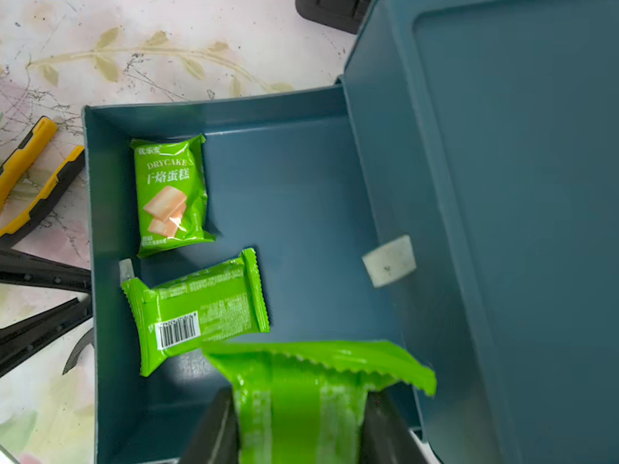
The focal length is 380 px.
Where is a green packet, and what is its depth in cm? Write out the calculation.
Pixel: (208, 306)
Endpoints: (137, 327), (262, 295)
Size in the image = √((262 - 137)² + (327 - 295)²) = 129 px
Physical size ≈ 7.9 cm
Distance = focal length × physical size / size in the image = 380 × 7.9 / 129 = 23.3 cm
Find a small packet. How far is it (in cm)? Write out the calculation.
Pixel: (171, 187)
Endpoints: (169, 142), (176, 247)
Size in the image = √((176 - 169)² + (247 - 142)²) = 105 px
Physical size ≈ 6.7 cm
Distance = focal length × physical size / size in the image = 380 × 6.7 / 105 = 24.2 cm
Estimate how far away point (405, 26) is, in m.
0.135
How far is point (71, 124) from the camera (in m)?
0.340
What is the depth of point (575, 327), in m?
0.131
